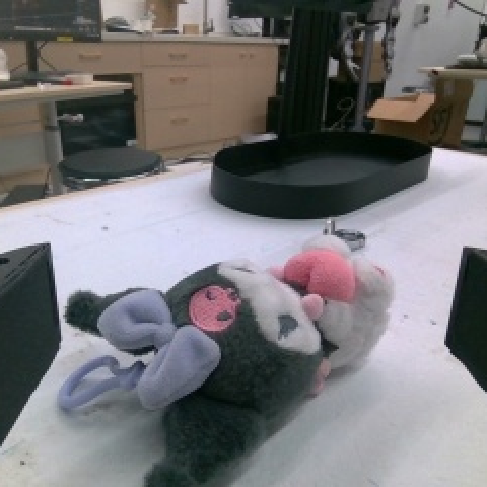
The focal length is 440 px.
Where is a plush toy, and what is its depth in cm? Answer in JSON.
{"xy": [226, 329], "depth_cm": 15.1}
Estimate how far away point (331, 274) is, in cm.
18.0
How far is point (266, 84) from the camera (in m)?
3.318
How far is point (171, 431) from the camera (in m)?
0.144
